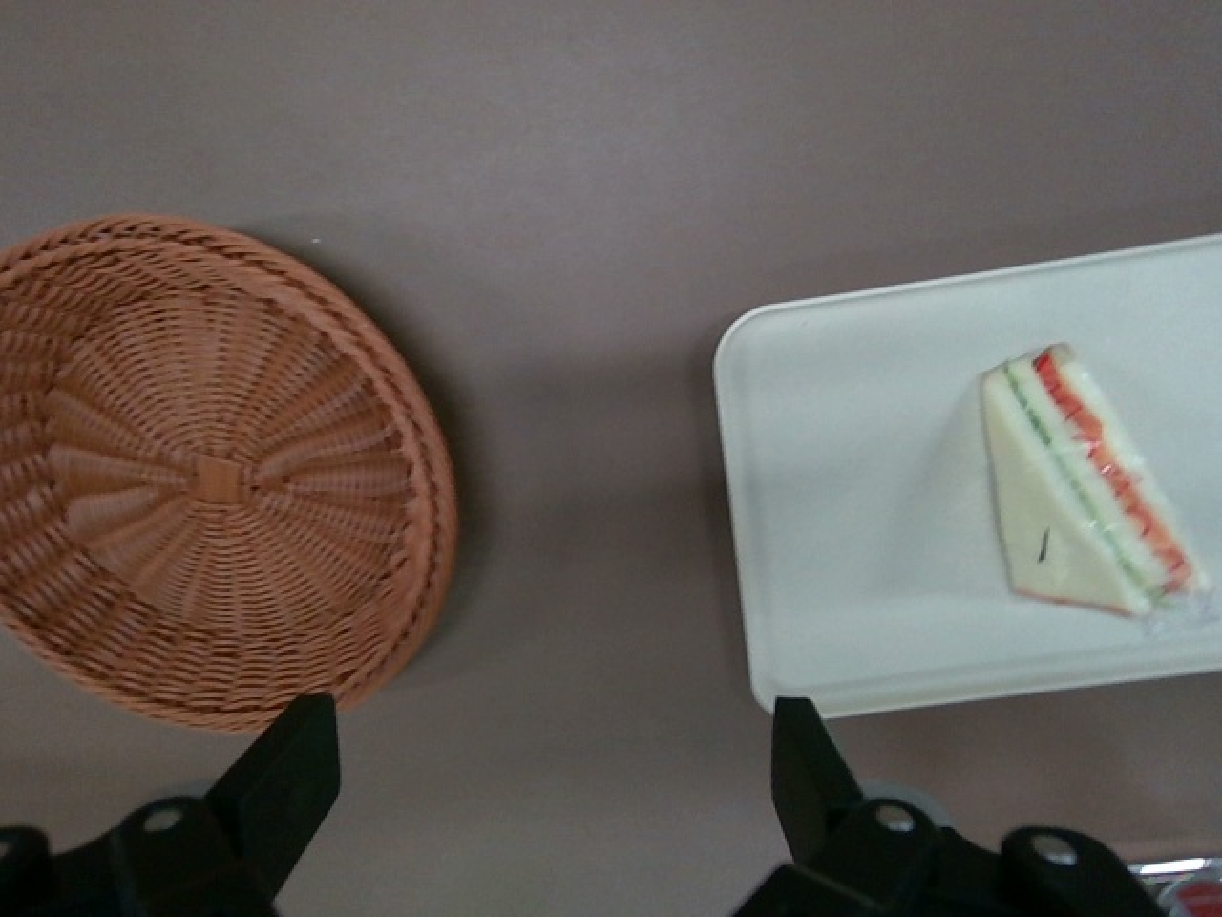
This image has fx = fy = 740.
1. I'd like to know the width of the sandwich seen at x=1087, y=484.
around 8.5 cm
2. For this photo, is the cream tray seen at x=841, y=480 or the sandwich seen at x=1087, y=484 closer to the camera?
the sandwich
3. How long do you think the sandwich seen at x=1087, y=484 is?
around 14.1 cm
